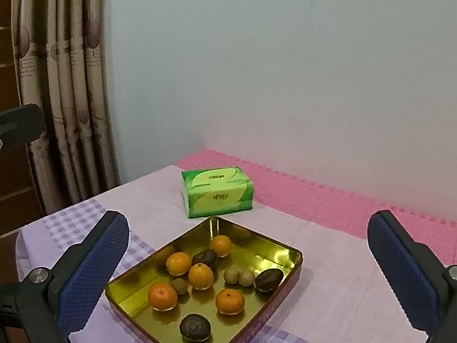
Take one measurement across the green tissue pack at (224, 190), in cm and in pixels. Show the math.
Physical size ≈ 13.8 cm
Edge pixels: (183, 195), (253, 187)
Apparent size = √((253 − 183)² + (195 − 187)²) = 70 px
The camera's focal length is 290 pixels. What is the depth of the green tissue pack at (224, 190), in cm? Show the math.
Depth = focal length × physical size ÷ apparent size = 290 × 13.8 ÷ 70 = 57.2 cm
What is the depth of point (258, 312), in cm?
28.8
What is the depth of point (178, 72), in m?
0.890
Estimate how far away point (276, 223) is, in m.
0.533
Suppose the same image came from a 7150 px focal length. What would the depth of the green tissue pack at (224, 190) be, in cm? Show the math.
Depth = focal length × physical size ÷ apparent size = 7150 × 13.8 ÷ 70 = 1409.6 cm
